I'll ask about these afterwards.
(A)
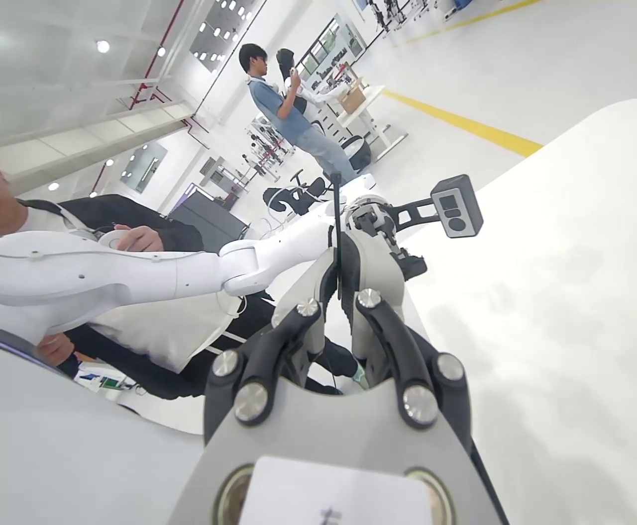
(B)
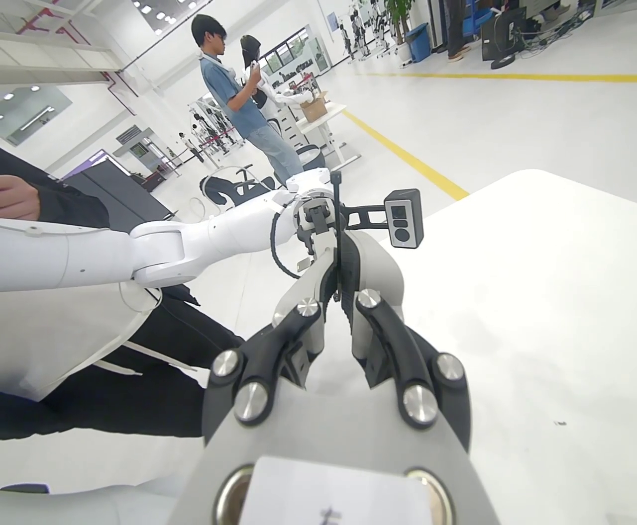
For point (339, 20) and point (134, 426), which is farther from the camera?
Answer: point (339, 20)
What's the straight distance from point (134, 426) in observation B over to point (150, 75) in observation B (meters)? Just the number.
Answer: 7.46
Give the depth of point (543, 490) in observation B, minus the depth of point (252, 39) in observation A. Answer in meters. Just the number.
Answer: -5.22
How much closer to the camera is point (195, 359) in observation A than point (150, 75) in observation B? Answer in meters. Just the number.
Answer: 4.51
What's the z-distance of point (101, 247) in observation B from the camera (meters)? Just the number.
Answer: 0.34
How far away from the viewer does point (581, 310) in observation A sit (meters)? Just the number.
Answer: 0.33
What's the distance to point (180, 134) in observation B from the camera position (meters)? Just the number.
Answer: 5.44
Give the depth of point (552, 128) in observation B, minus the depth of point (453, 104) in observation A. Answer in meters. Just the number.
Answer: -0.67
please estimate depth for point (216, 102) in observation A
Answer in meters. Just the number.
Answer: 6.10
